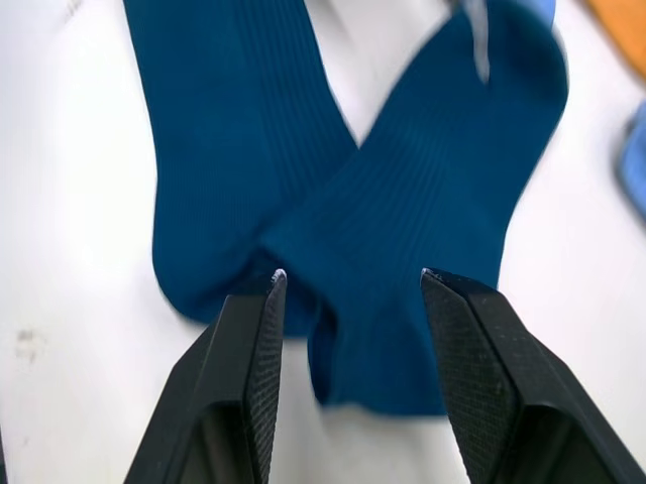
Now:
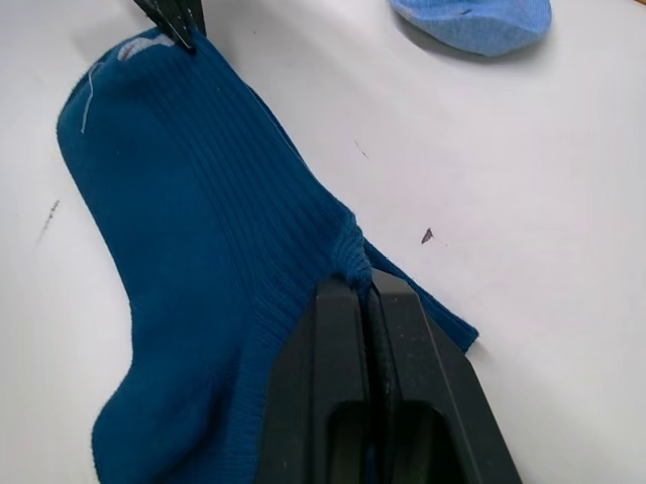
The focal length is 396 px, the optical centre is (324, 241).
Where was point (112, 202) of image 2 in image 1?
[139, 24]
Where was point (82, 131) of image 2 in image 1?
out of view
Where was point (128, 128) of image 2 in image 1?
out of view
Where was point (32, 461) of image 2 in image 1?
[24, 226]
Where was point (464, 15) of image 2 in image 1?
out of view
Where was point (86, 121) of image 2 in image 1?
out of view
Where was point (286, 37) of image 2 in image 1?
out of view
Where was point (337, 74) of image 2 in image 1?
out of view
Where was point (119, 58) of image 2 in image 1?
out of view
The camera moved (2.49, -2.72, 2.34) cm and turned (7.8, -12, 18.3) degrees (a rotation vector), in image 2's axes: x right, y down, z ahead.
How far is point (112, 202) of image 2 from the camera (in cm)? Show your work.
In image 1: (139, 24)
Lens distortion: small
Corrected for the turn = (139, 24) rotated by (-7.8, 12, -18.3) degrees = (196, 150)
Shift in x = 196 − 112 = 84 px
Pixels from centre = 196 − 324 = -128 px
Depth = (focal length × move right − pixels from centre × move ahead) / shift = (396 × 2.49 − (-128) × 2.34) / 84 = (986.04 − (-299.52)) / 84 = 1285.56 / 84 = 15.3 cm
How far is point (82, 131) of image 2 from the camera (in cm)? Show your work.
In image 1: out of view, so can't triangulate
Estimated depth ≈ 16.5 cm
